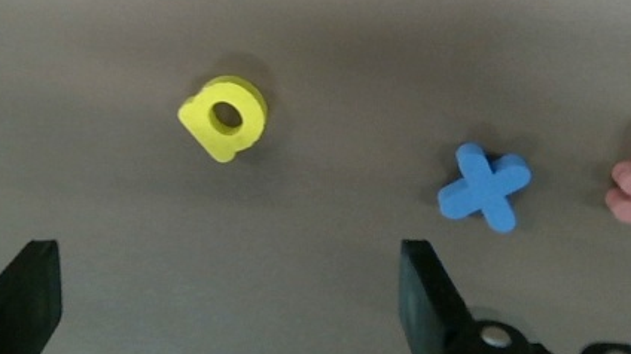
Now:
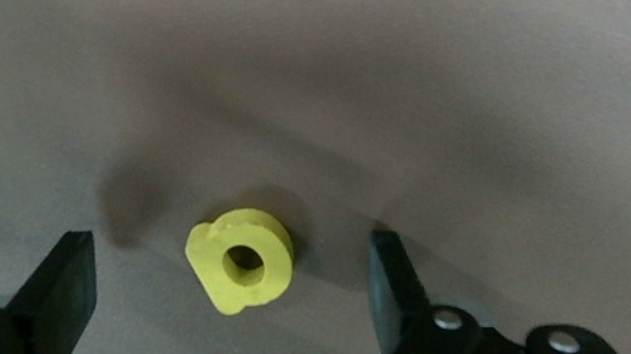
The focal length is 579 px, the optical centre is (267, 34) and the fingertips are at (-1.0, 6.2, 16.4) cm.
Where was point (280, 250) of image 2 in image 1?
[253, 103]
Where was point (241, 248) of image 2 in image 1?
[221, 104]
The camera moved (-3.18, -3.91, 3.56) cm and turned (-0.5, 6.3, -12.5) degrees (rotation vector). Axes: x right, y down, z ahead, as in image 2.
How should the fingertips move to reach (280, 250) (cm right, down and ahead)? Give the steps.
Match in image 1: (253, 103)
Lens distortion: small
Without the rotation = (253, 103) rotated by (0.5, -6.3, 12.5) degrees = (175, 87)
Shift in y = 87 - 250 = -163 px
Pixels from centre = 87 - 34 = 53 px
Depth = (focal length · move down - pixels from centre · move ahead) / shift = (579 · (-3.91) - 53 · 3.56) / (-163) = (-2263.89 - 188.68) / (-163) = -2452.57 / (-163) = 15.0 cm
Right of the camera = (x - centre x) · depth / focal length = (280 - 267) · 15.0 / 579 = 0.3 cm
Down from the camera = (y - centre y) · depth / focal length = (250 - 34) · 15.0 / 579 = 5.6 cm
Offset = (right, down, depth) - fingertips = (0.3, 5.6, 15.0) - (-1.0, 6.2, 16.4) = (1.3, -0.6, -1.4) cm
Between the fingers? yes
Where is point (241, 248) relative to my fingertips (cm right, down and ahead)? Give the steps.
Match in image 1: (221, 104)
Lens distortion: small
Without the rotation = (221, 104) rotated by (0.5, -6.3, 12.5) degrees = (143, 81)
Shift in y = 81 - 248 = -167 px
Pixels from centre = 81 - 34 = 47 px
Depth = (focal length · move down - pixels from centre · move ahead) / shift = (579 · (-3.91) - 47 · 3.56) / (-167) = (-2263.89 - 167.32) / (-167) = -2431.21 / (-167) = 14.6 cm
Right of the camera = (x - centre x) · depth / focal length = (241 - 267) · 14.6 / 579 = -0.7 cm
Down from the camera = (y - centre y) · depth / focal length = (248 - 34) · 14.6 / 579 = 5.4 cm
Offset = (right, down, depth) - fingertips = (-0.7, 5.4, 14.6) - (-1.0, 6.2, 16.4) = (0.3, -0.8, -1.8) cm
Between the fingers? yes
